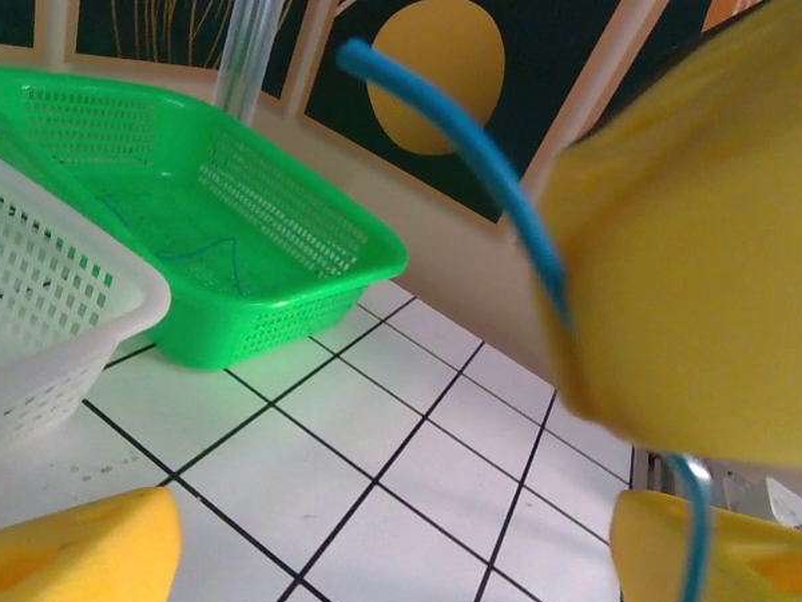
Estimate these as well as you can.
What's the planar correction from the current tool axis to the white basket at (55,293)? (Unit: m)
The gripper should go 0.210 meters left and 0.056 meters down.
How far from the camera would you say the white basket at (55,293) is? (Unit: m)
Close to 0.327 meters.
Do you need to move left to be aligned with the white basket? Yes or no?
Yes.
